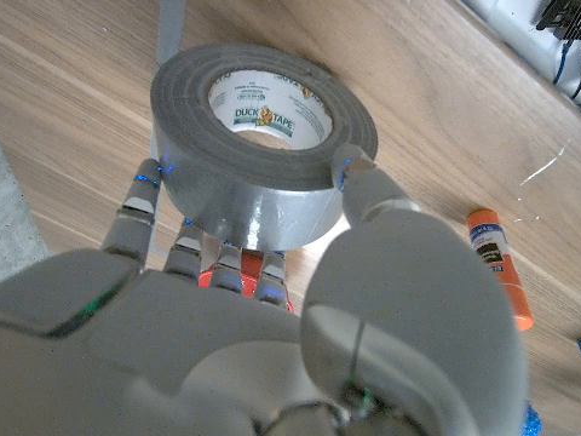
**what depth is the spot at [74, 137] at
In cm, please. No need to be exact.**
About 33 centimetres

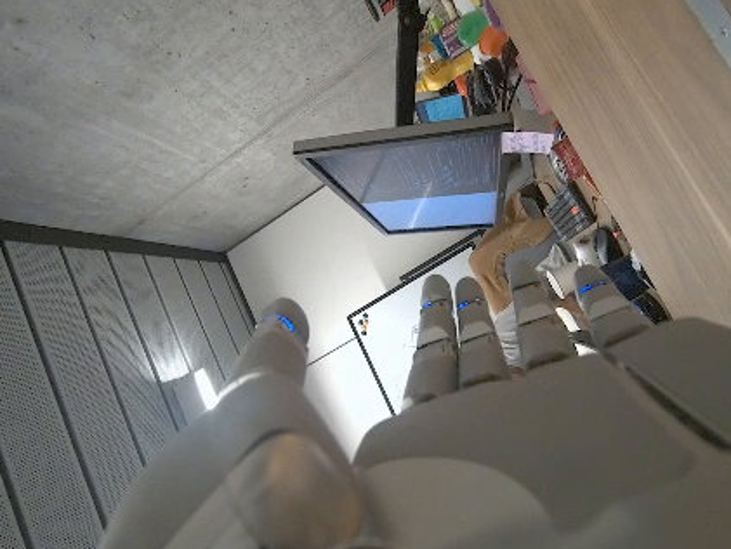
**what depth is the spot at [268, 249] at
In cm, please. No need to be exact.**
About 258 centimetres

